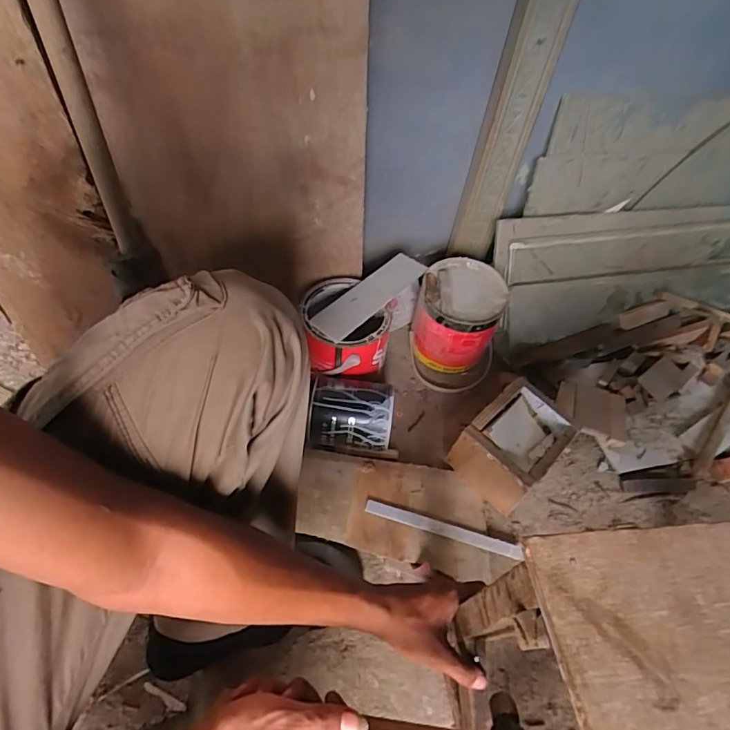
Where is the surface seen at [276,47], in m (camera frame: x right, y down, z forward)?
(-0.108, -0.389, 0.565)

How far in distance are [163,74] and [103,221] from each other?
20.0cm

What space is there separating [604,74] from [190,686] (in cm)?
107.4

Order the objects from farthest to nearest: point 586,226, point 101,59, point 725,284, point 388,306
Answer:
1. point 725,284
2. point 586,226
3. point 388,306
4. point 101,59

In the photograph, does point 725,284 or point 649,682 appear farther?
point 725,284

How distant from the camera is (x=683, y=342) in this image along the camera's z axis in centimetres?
96.5

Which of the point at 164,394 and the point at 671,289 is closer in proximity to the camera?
the point at 164,394

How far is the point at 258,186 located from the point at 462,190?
1.216ft

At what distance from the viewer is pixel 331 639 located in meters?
0.632

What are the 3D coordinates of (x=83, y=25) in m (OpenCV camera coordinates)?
(-0.308, -0.371, 0.503)

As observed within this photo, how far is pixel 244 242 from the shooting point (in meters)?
0.754

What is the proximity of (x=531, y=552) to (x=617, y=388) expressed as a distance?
70.5 centimetres

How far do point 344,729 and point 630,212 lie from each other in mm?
949

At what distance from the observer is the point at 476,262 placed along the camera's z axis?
2.847 feet

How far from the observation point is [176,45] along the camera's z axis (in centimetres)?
53.4

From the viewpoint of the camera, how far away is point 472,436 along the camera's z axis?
0.703m

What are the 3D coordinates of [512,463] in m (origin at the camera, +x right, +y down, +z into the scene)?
(0.208, 0.139, 0.681)

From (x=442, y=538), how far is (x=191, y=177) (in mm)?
634

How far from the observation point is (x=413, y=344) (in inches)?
36.00

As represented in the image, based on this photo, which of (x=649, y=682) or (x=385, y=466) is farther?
(x=385, y=466)

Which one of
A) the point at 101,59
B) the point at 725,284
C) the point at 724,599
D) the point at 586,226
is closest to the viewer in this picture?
the point at 724,599

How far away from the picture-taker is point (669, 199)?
91.9cm

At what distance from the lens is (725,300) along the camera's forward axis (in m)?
1.000
